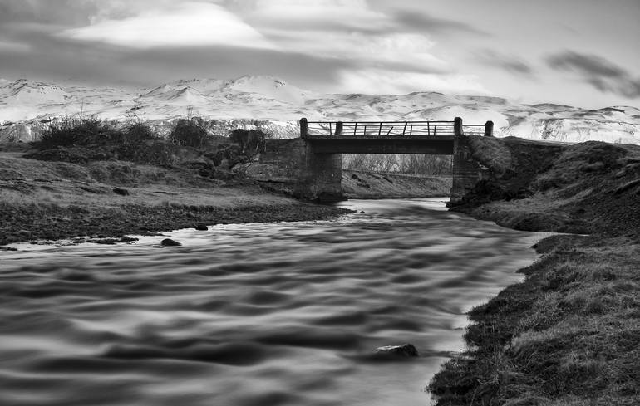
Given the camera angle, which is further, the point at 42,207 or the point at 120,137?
the point at 120,137

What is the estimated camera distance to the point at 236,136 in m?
70.6

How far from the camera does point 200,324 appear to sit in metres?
10.7

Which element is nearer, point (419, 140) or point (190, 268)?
point (190, 268)

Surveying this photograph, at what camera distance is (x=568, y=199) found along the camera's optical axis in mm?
32594

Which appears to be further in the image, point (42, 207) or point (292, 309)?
point (42, 207)

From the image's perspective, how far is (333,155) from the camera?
2515 inches

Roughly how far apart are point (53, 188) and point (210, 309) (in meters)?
20.1

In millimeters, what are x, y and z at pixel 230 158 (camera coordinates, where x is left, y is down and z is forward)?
(9158, -4600, 62750)

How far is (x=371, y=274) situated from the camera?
1628 centimetres

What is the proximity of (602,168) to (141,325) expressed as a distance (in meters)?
34.7

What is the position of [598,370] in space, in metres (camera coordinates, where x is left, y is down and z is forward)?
(-3.07, 1.85, 6.73)

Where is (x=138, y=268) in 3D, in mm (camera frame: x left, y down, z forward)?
(4693, 1697, 15820)

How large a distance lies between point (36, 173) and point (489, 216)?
2589 centimetres

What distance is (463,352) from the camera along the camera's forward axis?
9.01 meters

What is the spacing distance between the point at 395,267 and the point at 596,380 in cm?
1088

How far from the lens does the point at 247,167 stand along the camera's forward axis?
60750 millimetres

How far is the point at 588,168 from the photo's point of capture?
3897 centimetres

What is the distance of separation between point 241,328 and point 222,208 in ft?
82.1

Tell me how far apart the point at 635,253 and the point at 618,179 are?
16943mm

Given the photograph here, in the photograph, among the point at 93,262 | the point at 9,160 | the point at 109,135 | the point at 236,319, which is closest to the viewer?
the point at 236,319

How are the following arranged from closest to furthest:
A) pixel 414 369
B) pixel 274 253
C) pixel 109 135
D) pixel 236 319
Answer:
pixel 414 369 < pixel 236 319 < pixel 274 253 < pixel 109 135

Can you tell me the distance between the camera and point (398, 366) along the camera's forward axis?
848 cm
